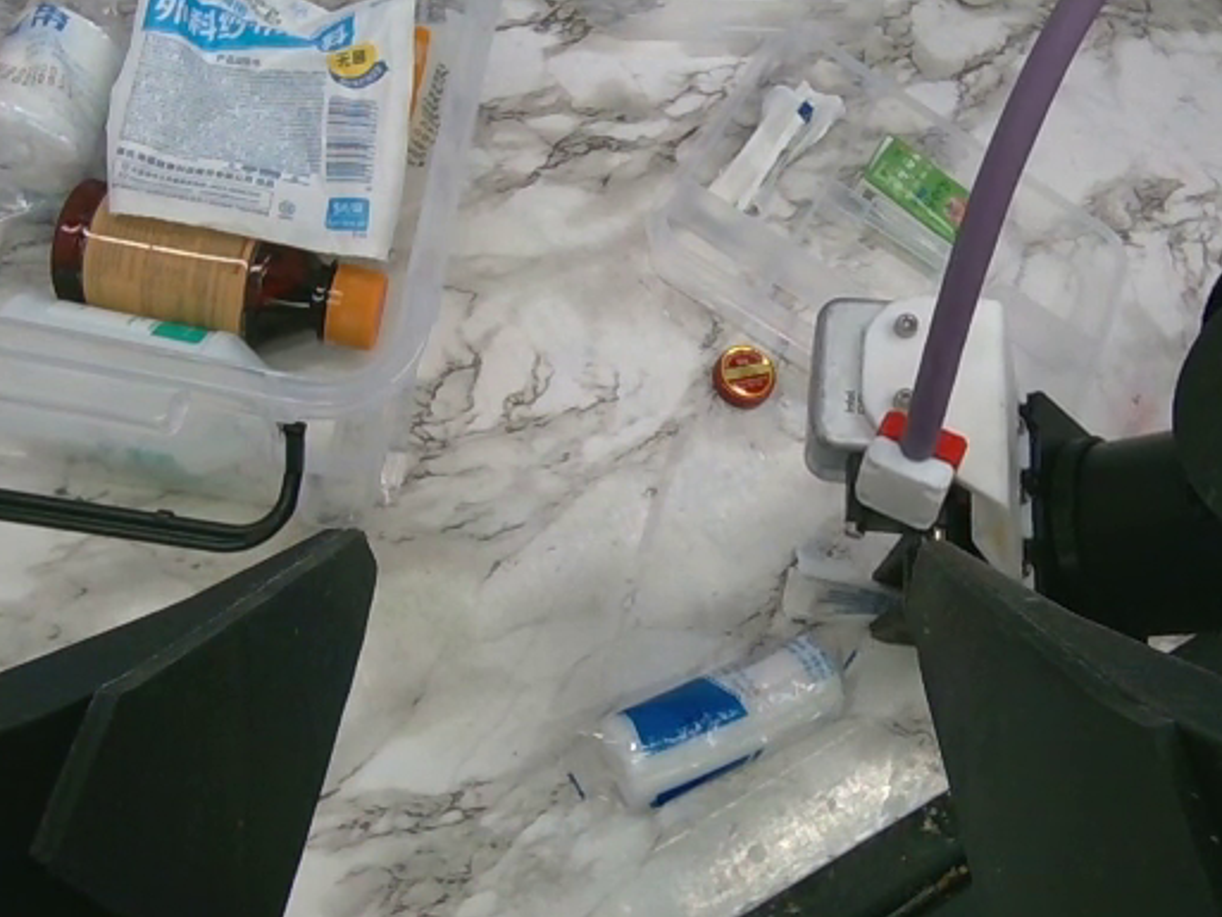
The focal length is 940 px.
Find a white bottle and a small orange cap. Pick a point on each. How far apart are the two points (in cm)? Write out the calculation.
White bottle: at (720, 720), depth ≈ 30.8 cm
Small orange cap: at (356, 310), depth ≈ 31.8 cm
Gap in the image plane ≈ 18.5 cm
Depth gap = 31.8 - 30.8 = 1.0 cm
Total distance = √(gap in the image plane² + depth gap²) = √(18.5² + 1.0²) = 18.5 cm
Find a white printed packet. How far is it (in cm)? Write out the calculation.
Location: (260, 113)
Edges: (124, 61), (409, 116)
Size in the image = √((409 - 124)² + (116 - 61)²) = 290 px
Real size ≈ 8.8 cm
Depth = focal length · real size / size in the image = 940 · 8.8 / 290 = 28.5 cm
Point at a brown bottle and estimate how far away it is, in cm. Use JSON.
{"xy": [144, 267], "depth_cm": 29.4}
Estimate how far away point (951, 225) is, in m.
0.433
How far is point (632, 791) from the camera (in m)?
0.299
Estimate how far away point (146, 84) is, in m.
0.293
